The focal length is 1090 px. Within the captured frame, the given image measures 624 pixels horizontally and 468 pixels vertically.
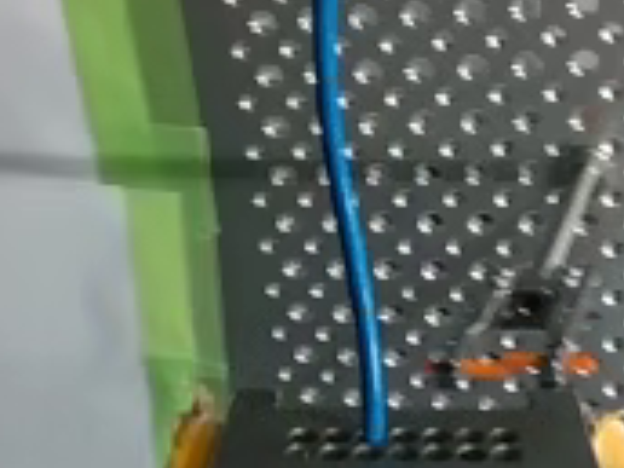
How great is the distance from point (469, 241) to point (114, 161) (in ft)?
0.504

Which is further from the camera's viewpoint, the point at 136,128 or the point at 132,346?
the point at 132,346

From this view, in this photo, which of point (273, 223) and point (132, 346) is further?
point (132, 346)

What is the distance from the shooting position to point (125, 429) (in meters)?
0.519

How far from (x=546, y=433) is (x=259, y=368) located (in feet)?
1.194

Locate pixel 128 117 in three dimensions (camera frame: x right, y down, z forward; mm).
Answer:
(-74, -47, 456)

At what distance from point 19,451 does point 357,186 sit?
0.240m

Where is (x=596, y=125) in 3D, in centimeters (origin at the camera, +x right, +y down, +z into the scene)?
(10.2, -3.9, 39.1)

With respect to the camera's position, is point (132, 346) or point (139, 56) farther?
point (132, 346)

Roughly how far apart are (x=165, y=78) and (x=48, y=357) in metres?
0.158

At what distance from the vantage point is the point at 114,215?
1.561 feet

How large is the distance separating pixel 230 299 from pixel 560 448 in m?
0.360

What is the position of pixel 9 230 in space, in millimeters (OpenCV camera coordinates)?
(-135, -1, 501)

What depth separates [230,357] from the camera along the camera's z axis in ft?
1.577

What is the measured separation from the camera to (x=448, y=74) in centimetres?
40.3

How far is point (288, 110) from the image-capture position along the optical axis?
1.411 ft

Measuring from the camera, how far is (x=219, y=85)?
1.433ft

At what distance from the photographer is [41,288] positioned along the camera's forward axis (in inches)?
19.96

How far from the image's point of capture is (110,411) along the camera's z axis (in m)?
0.518

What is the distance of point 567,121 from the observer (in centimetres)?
39.4

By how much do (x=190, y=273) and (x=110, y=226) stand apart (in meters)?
0.040
